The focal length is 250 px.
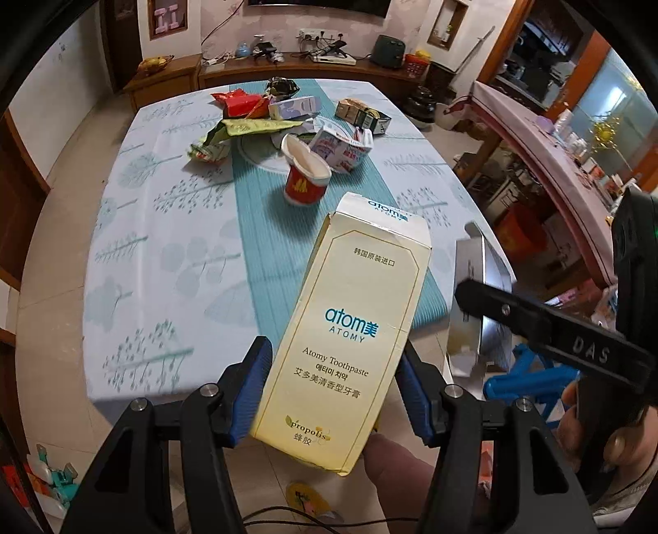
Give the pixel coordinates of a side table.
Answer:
[547, 144]

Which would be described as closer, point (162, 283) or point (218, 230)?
point (162, 283)

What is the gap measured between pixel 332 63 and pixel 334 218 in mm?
1952

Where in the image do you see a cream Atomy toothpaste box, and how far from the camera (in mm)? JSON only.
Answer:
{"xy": [350, 329], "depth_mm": 97}

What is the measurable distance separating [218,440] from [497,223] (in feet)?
5.478

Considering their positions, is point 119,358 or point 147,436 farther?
point 119,358

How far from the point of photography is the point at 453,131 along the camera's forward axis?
1.885 m

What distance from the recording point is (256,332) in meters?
0.247

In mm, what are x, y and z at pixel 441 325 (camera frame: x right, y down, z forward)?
(154, 65, 316)

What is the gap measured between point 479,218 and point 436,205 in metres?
0.095

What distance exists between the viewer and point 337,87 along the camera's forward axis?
0.515m

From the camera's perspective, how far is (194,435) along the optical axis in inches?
2.07

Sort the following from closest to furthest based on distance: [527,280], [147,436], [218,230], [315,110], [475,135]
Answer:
[147,436] < [218,230] < [315,110] < [527,280] < [475,135]

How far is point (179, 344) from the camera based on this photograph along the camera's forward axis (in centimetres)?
22.5

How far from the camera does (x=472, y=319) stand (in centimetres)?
13.5

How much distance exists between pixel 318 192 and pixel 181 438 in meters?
0.289

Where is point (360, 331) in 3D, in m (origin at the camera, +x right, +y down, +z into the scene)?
(0.012, 0.021, 0.097)

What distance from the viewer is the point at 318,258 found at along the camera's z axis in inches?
4.08

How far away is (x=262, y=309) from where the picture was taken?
0.258 meters

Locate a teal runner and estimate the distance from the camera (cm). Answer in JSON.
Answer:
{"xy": [267, 263], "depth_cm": 28.1}
